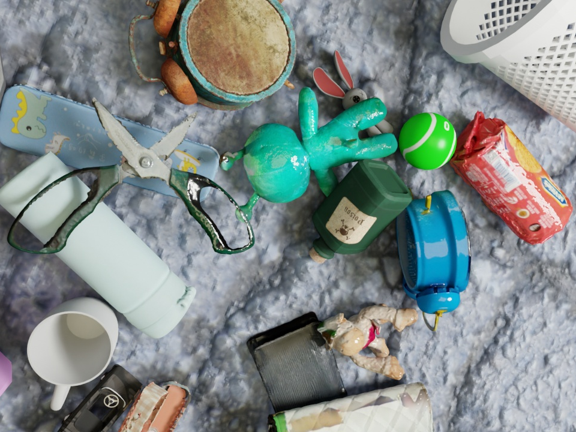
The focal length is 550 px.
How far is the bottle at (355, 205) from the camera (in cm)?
60.5
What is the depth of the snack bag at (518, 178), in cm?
66.0
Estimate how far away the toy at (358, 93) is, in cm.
61.6
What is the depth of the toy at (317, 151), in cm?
58.5
